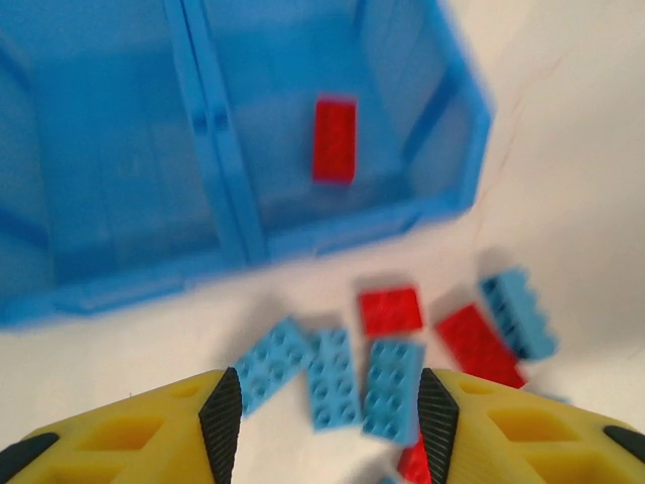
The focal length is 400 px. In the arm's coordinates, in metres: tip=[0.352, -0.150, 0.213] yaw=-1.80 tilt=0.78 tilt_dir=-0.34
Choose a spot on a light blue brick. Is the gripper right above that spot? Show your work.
Light blue brick: pixel (283, 353)
Spot straight below the gripper: (301, 379)
Error right in the image ~ -0.012 m
Error up in the image ~ 0.016 m
Image right, in the arm's axes = (cos(yaw), sin(yaw)) = (cos(-1.80), sin(-1.80)) = (-0.227, -0.974)
Image up, in the arm's axes = (-sin(yaw), cos(yaw)) = (0.974, -0.227)
Move = error right * image right + error up * image up = -0.012 * (-0.227, -0.974) + 0.016 * (0.974, -0.227) = (0.018, 0.008) m
New position = tip + move = (0.352, -0.150) + (0.018, 0.008) = (0.370, -0.142) m
Length of the move = sqrt(0.018**2 + 0.008**2) = 0.01970 m
Lined up (within 0.02 m)? 0.01970 < 0.02, so yes
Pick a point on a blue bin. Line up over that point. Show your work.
Blue bin: pixel (157, 116)
Spot straight below the gripper: (301, 379)
Error right in the image ~ -0.117 m
Error up in the image ~ 0.203 m
Image right, in the arm's axes = (cos(yaw), sin(yaw)) = (cos(-1.80), sin(-1.80)) = (-0.227, -0.974)
Image up, in the arm's axes = (-sin(yaw), cos(yaw)) = (0.974, -0.227)
Move = error right * image right + error up * image up = -0.117 * (-0.227, -0.974) + 0.203 * (0.974, -0.227) = (0.224, 0.068) m
New position = tip + move = (0.352, -0.150) + (0.224, 0.068) = (0.576, -0.082) m
Length of the move = sqrt(0.224**2 + 0.068**2) = 0.234 m
Lined up to begin with (within 0.02 m)? 0.234 >= 0.02, so no
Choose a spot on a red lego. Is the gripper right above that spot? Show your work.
Red lego: pixel (335, 136)
Spot straight below the gripper: (301, 379)
Error right in the image ~ 0.024 m
Error up in the image ~ 0.176 m
Image right, in the arm's axes = (cos(yaw), sin(yaw)) = (cos(-1.80), sin(-1.80)) = (-0.227, -0.974)
Image up, in the arm's axes = (-sin(yaw), cos(yaw)) = (0.974, -0.227)
Move = error right * image right + error up * image up = 0.024 * (-0.227, -0.974) + 0.176 * (0.974, -0.227) = (0.166, -0.063) m
New position = tip + move = (0.352, -0.150) + (0.166, -0.063) = (0.518, -0.213) m
Length of the move = sqrt(0.166**2 + (-0.063)**2) = 0.178 m
Lined up (within 0.02 m)? 0.178 >= 0.02, so no
